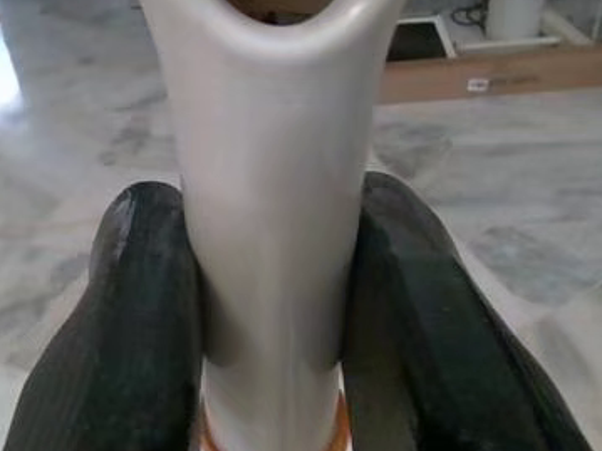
Question: Give me the range from the camera to the broom at column 274, row 207.
Answer: 7.2 centimetres

Question: Is pixel column 309, row 116 in front of pixel column 316, row 356, as seen from the camera? (yes/no)
Answer: yes

Question: Let me know the depth of pixel column 270, row 208.
Answer: 7.2 centimetres

Question: Depth estimate for pixel column 552, row 351, please.
Answer: 109.2 centimetres

